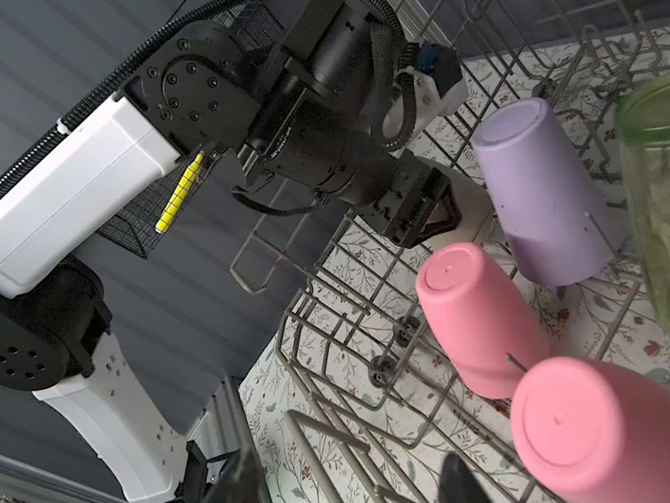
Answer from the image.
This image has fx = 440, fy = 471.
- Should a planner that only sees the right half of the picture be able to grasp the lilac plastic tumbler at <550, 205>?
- yes
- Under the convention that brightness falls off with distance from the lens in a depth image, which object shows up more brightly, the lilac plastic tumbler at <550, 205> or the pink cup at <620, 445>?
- the pink cup
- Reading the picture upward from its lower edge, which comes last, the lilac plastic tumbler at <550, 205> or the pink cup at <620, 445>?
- the lilac plastic tumbler
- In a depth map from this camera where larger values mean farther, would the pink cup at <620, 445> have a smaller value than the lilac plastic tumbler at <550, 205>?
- yes
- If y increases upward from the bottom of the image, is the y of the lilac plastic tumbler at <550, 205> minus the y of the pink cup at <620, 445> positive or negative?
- positive
